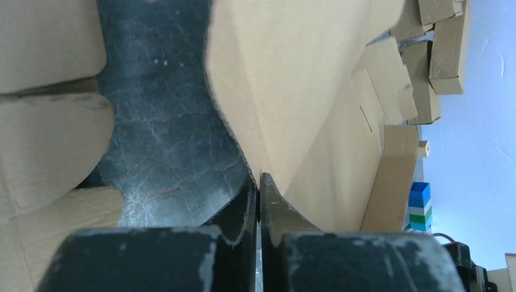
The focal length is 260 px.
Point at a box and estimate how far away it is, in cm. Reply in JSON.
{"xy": [448, 58], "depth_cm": 52.9}
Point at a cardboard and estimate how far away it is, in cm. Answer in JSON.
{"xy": [88, 209], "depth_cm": 15.4}
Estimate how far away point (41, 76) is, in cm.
13.5
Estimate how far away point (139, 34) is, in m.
0.190
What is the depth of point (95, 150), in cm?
14.4
